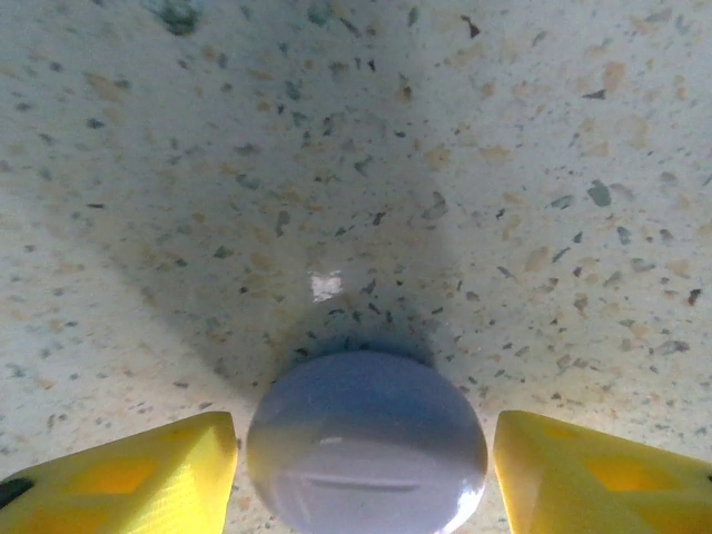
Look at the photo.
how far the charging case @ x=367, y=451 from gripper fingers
1.7 cm.
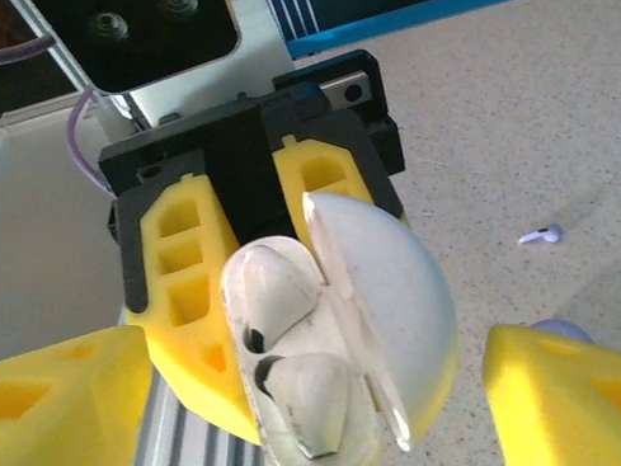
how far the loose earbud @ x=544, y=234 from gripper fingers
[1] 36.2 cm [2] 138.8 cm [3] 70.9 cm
[1] 36.2 cm
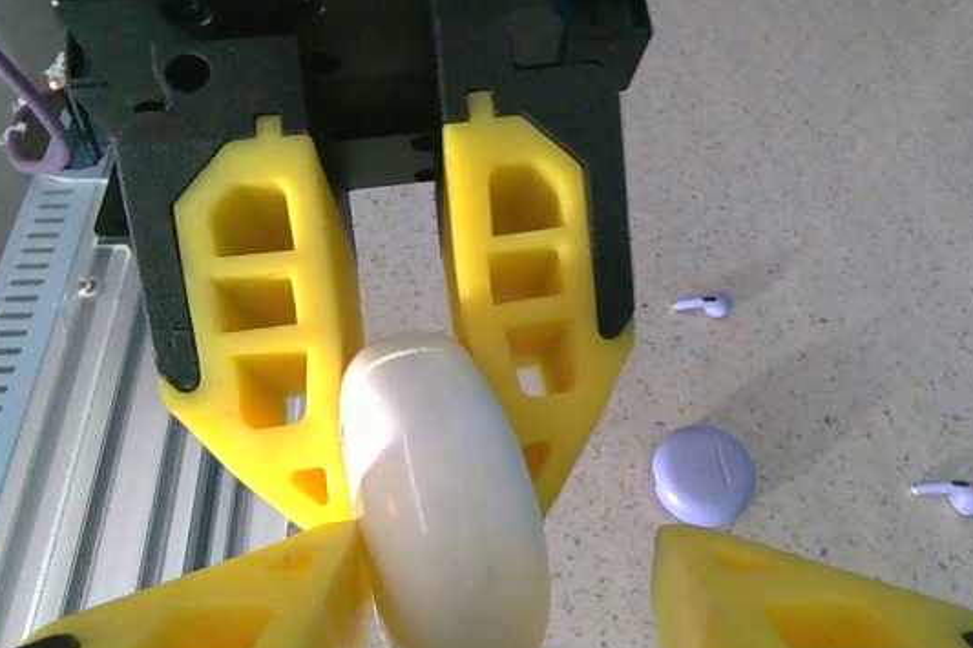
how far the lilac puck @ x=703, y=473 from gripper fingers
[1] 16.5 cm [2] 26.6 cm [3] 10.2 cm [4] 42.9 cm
[2] 26.6 cm
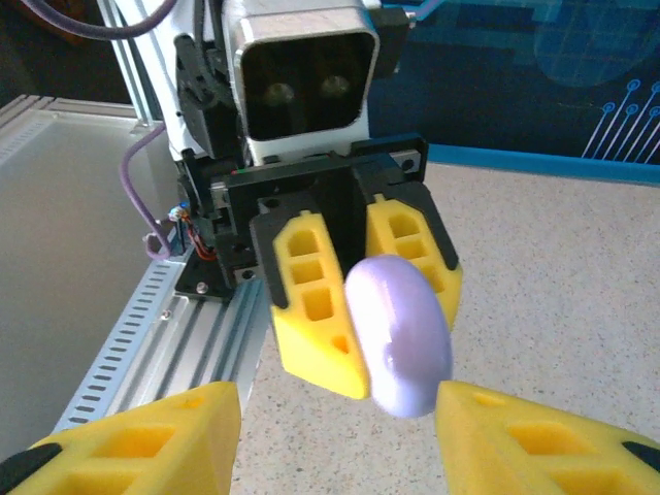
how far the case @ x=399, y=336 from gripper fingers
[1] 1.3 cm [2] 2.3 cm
[2] 2.3 cm
